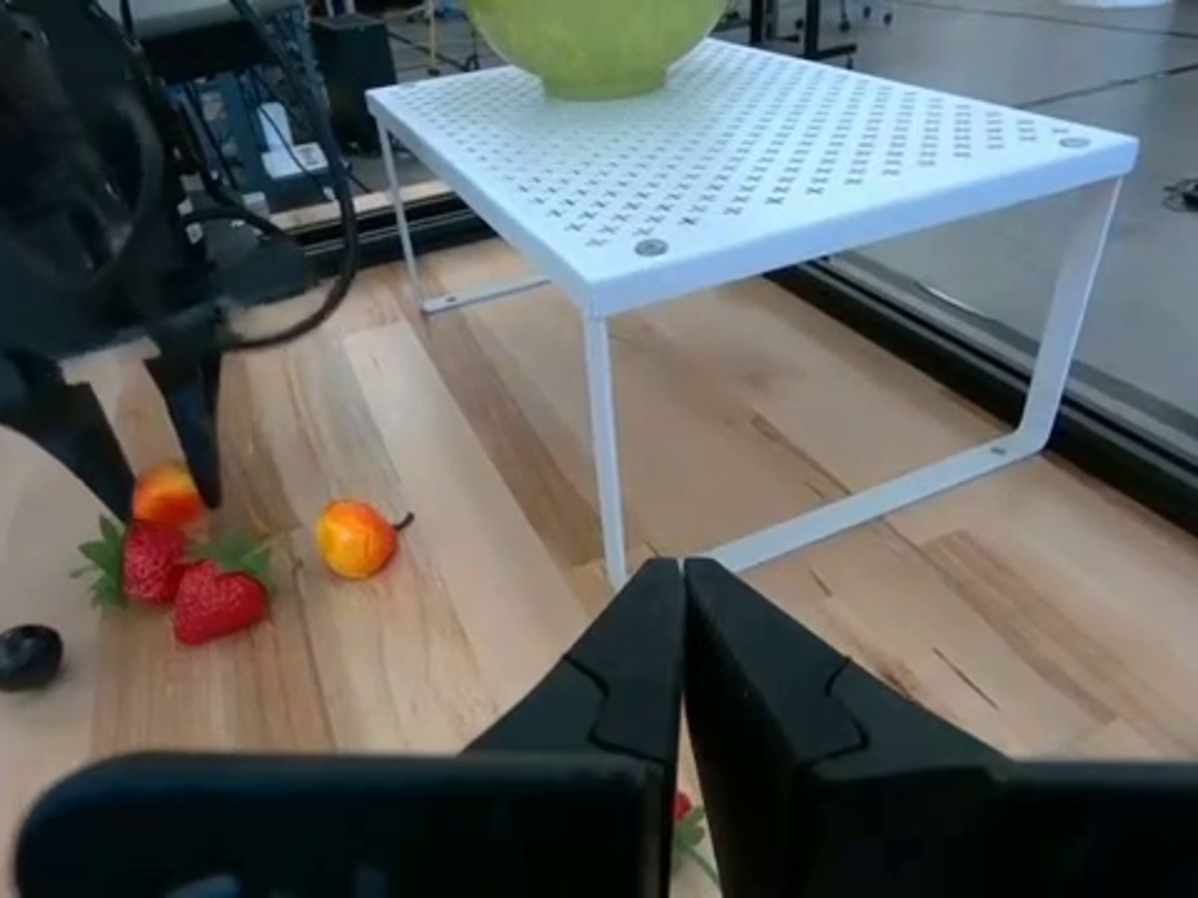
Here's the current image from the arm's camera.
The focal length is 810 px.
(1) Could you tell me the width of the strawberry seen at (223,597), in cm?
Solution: About 3.1 cm.
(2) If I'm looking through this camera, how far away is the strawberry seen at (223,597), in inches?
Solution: About 11.9 in.
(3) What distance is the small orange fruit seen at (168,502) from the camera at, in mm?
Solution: About 347 mm.
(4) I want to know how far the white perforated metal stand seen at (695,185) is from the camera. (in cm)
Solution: About 28.4 cm.
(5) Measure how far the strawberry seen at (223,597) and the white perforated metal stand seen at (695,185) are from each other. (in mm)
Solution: About 231 mm.
